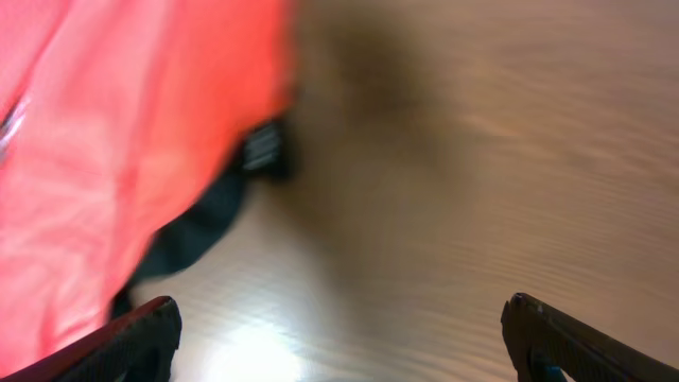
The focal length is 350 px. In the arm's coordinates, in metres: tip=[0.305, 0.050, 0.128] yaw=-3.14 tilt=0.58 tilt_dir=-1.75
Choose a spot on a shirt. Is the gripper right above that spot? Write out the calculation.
Shirt: at (106, 159)
Going straight down, the gripper lands at: (315, 264)
Gap right in the picture ≈ -0.129 m
Gap up in the picture ≈ 0.064 m
Picture right, in the arm's axes = (cos(yaw), sin(yaw)) = (cos(-3.14), sin(-3.14)) = (-1.000, -0.002)
Picture up, in the arm's axes = (-sin(yaw), cos(yaw)) = (0.002, -1.000)
Move = gap right × picture right + gap up × picture up = -0.129 × (-1.000, -0.002) + 0.064 × (0.002, -1.000) = (0.129, -0.064) m
Target = tip + move = (0.305, 0.050) + (0.129, -0.064) = (0.434, -0.014) m
Length of the move = √(0.129² + (-0.064)²) = 0.144 m
Lined up (within 0.02 m)? 0.144 ≥ 0.02, so no
